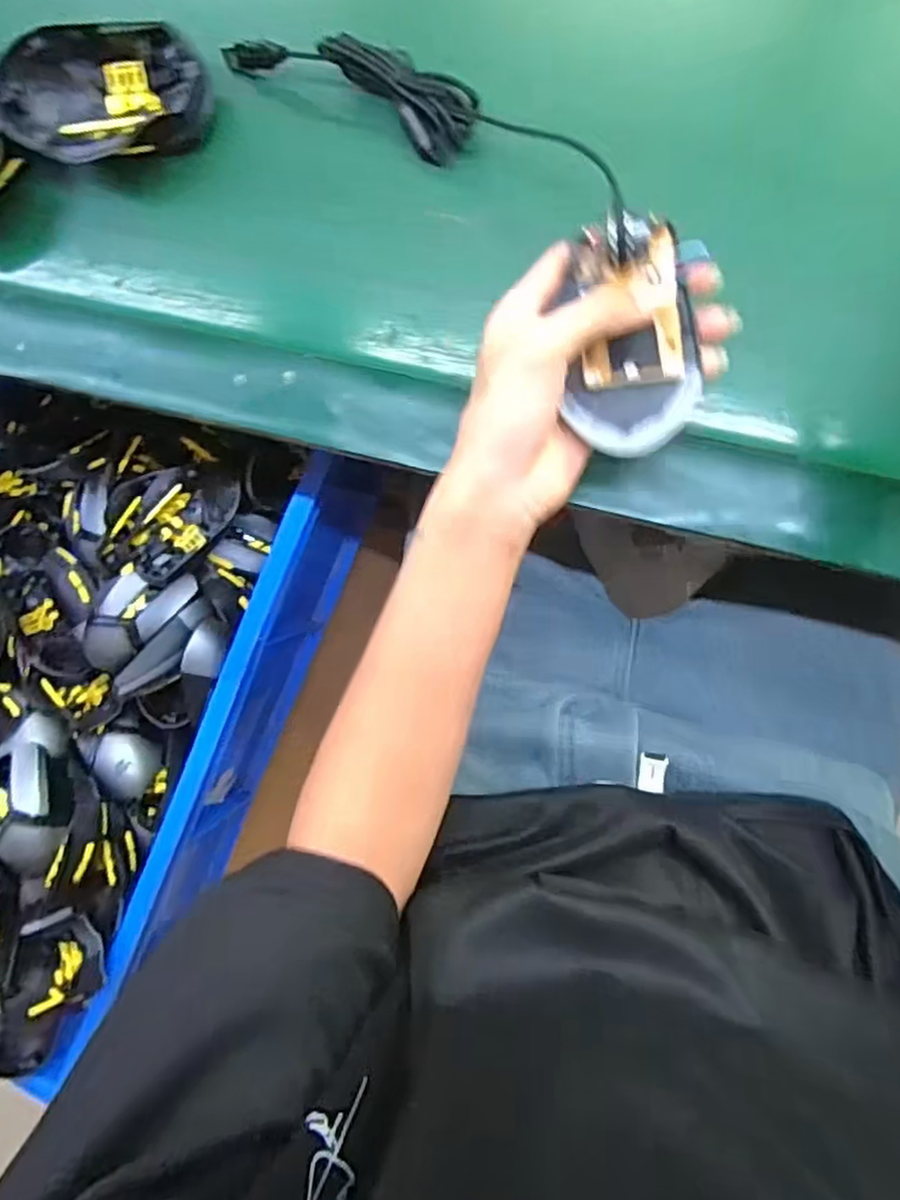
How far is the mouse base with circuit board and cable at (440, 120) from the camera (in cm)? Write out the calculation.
Edges: (263, 42), (655, 452)
Real size ~ 29.6 cm
Size in pixels = sqrt((655 - 263)**2 + (452 - 42)**2) = 567 px
Focal length ~ 670 px
Distance = focal length * real size / size in pixels = 670 * 29.6 / 567 = 35.0 cm
